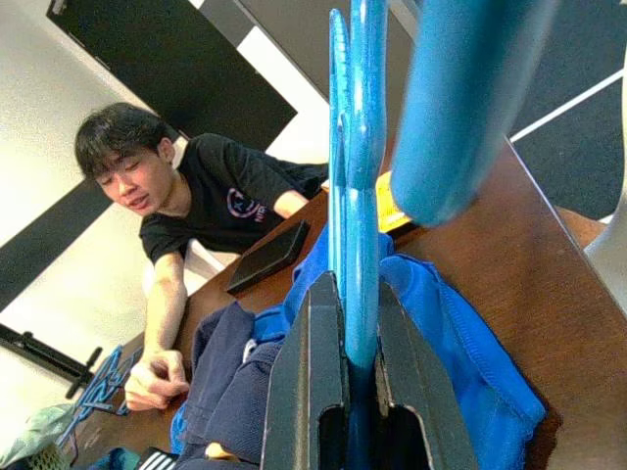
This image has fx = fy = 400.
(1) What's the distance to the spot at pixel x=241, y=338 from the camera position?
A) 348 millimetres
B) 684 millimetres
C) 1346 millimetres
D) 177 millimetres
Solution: A
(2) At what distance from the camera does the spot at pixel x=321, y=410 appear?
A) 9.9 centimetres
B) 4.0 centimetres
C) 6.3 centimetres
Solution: C
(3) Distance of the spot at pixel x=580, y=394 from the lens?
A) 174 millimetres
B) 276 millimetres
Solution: A
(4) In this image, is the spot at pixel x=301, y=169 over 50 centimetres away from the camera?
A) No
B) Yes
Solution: B
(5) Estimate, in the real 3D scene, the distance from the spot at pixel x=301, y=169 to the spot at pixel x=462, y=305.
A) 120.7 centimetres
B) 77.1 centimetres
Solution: B
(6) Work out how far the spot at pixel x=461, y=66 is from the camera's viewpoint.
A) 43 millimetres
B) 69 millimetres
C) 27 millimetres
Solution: B
